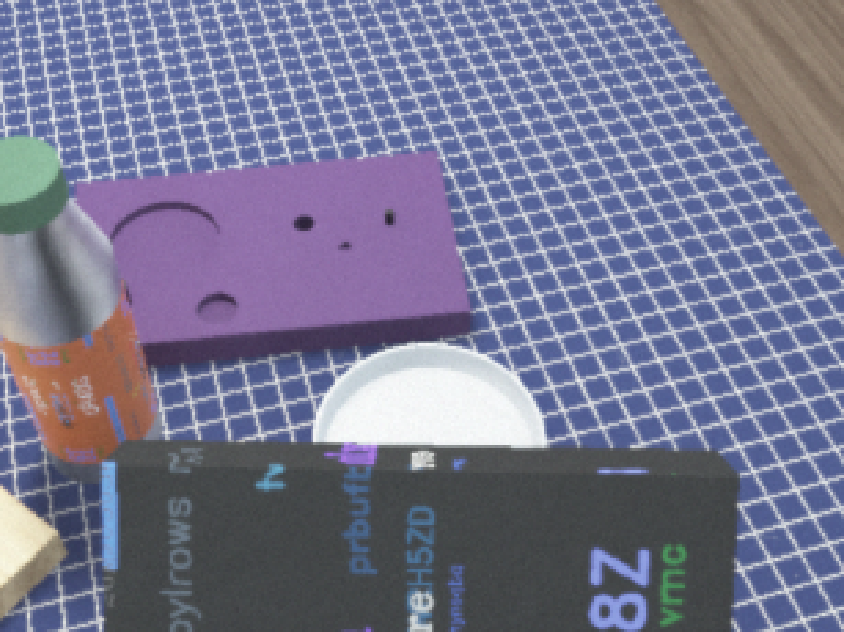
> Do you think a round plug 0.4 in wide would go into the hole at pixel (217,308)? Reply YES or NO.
YES
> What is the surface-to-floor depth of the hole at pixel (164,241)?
0.2 in
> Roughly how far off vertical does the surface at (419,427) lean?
90°
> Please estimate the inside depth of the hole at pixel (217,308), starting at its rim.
0.2 in
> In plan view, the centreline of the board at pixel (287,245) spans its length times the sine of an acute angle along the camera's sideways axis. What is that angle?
81°
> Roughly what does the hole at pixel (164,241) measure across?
1.9 in
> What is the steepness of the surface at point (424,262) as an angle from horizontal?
0°
